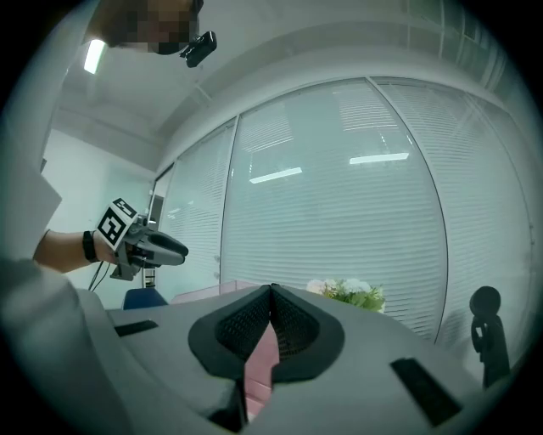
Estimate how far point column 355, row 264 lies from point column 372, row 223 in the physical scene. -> approx. 17.2 centimeters
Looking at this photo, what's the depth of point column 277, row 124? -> approx. 75.4 centimeters
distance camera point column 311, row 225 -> approx. 52.5 centimeters
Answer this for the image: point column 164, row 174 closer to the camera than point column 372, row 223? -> no
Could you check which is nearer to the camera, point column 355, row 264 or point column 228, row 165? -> point column 355, row 264
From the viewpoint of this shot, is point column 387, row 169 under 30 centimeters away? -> no
